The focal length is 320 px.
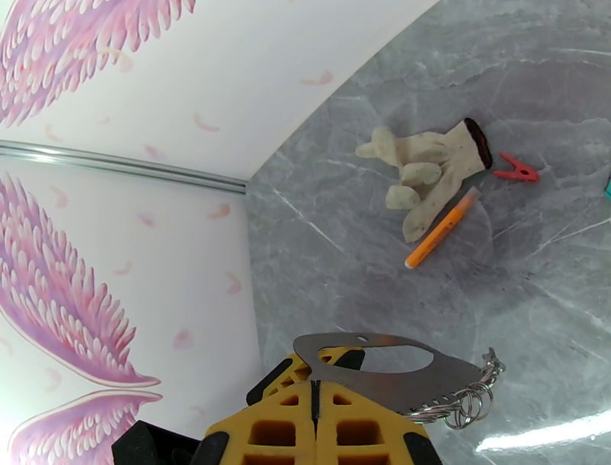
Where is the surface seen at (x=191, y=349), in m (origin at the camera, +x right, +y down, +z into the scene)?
(-0.279, 0.261, 0.664)

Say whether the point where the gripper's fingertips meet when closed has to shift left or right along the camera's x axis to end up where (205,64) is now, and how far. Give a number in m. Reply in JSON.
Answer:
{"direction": "left", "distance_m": 0.200}

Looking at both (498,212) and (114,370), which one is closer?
(498,212)

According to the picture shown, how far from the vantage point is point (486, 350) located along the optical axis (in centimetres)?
30.1

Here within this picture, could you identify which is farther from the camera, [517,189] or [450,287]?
[450,287]

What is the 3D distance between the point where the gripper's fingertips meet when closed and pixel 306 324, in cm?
49.9

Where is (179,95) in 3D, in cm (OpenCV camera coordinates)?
(-27.0, -28.1, 56.5)

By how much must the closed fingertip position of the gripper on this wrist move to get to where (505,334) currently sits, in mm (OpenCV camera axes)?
(204, 59, 197)

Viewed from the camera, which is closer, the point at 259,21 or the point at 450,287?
the point at 450,287

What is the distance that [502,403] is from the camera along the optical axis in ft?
0.878

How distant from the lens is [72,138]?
597 millimetres

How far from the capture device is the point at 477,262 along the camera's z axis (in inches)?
12.96

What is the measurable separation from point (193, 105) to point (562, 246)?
671 millimetres

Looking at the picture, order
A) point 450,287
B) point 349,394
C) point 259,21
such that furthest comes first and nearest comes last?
point 259,21, point 450,287, point 349,394

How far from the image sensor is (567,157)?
24.4cm

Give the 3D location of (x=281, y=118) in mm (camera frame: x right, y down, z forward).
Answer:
(-70, -250, 670)

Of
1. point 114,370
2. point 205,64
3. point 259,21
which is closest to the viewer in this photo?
point 259,21

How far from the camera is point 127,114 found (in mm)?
580

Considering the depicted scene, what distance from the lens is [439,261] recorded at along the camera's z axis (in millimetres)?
373

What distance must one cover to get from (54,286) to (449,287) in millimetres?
764

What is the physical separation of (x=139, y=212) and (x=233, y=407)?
0.523m

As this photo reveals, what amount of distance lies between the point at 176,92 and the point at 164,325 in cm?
50.2

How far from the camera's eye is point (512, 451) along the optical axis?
236 mm

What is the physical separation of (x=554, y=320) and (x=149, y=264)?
77.2 centimetres

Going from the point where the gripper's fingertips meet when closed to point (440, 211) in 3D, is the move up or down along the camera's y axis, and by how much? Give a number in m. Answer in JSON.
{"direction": "up", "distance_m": 0.077}

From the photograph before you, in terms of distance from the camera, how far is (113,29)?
0.375 meters

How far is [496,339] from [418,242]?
0.162 metres
